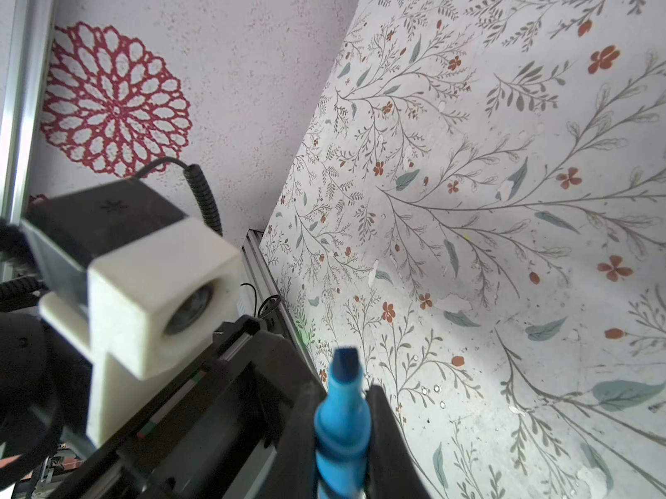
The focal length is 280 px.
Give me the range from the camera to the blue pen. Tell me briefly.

Roughly 6.6 cm from the viewpoint.

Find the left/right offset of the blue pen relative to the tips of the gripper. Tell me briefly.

Around 0.1 cm right.

